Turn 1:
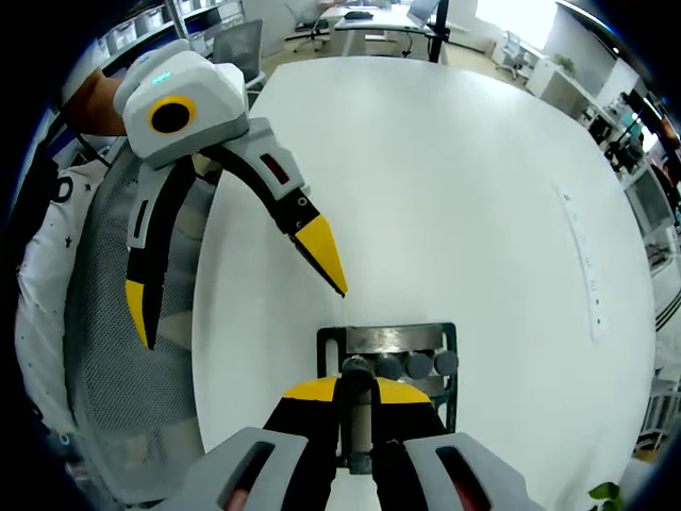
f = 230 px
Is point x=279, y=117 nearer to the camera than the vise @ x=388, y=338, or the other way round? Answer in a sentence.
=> Of the vise @ x=388, y=338 and point x=279, y=117, the shallower in depth is the vise @ x=388, y=338.
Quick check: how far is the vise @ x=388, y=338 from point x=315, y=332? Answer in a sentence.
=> Taking depth into account, the vise @ x=388, y=338 and point x=315, y=332 are 7.9 cm apart.
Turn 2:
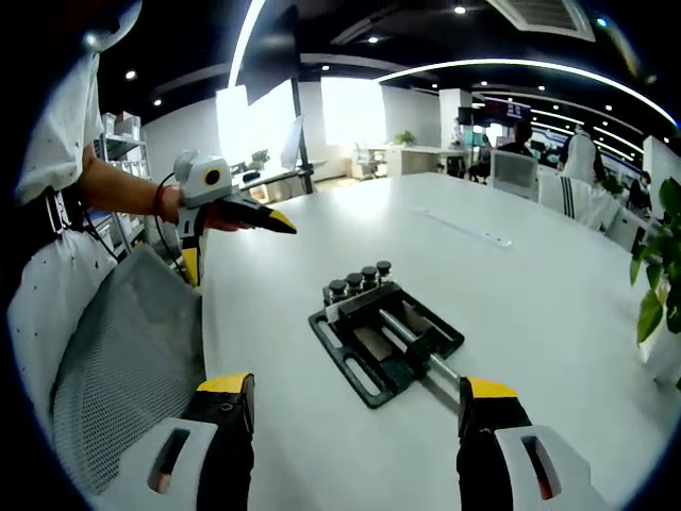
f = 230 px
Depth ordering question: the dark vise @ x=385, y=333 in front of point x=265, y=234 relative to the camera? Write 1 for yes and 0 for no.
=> 1
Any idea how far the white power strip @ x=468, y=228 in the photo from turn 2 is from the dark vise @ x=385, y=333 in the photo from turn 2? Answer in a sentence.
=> The estimated distance from the dark vise @ x=385, y=333 in the photo from turn 2 to the white power strip @ x=468, y=228 in the photo from turn 2 is 41.1 cm.
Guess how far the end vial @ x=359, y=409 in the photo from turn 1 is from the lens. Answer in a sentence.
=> The scene depth at the end vial @ x=359, y=409 in the photo from turn 1 is 17.0 cm.
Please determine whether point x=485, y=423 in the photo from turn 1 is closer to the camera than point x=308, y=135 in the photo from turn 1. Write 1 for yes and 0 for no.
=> 1
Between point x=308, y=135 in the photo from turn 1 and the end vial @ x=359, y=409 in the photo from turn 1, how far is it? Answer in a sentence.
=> Measured in 3D, the distance from the end vial @ x=359, y=409 in the photo from turn 1 to point x=308, y=135 in the photo from turn 1 is 35.5 cm.
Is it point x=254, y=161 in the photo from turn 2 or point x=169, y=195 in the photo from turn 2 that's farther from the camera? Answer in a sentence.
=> Given point x=254, y=161 in the photo from turn 2 and point x=169, y=195 in the photo from turn 2, the farther one from the lens is point x=254, y=161 in the photo from turn 2.
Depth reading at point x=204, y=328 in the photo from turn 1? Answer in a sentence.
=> Measured from the camera, point x=204, y=328 in the photo from turn 1 is 21.8 cm away.
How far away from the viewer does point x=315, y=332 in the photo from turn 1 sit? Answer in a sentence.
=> Point x=315, y=332 in the photo from turn 1 lies at roughly 21.6 cm from the camera.
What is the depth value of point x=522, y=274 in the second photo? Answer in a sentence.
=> The depth of point x=522, y=274 in the second photo is 33.5 cm.
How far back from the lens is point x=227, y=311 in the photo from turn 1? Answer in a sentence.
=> Point x=227, y=311 in the photo from turn 1 sits 22.3 cm from the camera.
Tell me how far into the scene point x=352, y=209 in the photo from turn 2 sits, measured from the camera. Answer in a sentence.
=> The distance between the lens and point x=352, y=209 in the photo from turn 2 is 67.7 cm.
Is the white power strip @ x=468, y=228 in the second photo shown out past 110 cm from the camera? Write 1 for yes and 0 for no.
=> 0
